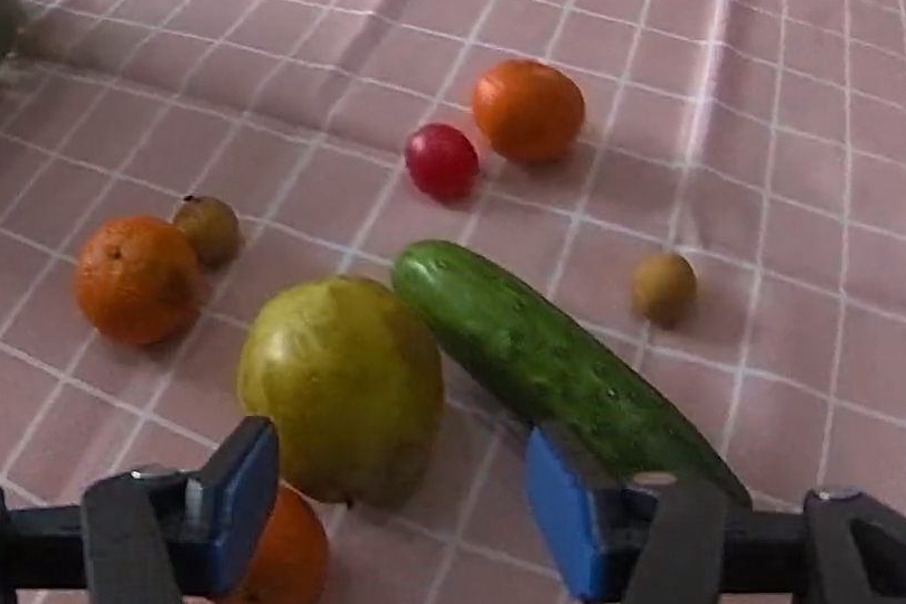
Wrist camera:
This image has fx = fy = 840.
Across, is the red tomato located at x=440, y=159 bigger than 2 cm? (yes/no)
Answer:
yes
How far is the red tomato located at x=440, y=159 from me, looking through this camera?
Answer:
33.4 cm
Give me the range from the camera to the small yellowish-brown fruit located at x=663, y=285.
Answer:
29.5 cm
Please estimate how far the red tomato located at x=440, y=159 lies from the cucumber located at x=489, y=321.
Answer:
8.9 cm
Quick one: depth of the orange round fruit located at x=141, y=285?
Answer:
27.9 cm
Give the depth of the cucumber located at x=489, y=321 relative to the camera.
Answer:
26.8 cm
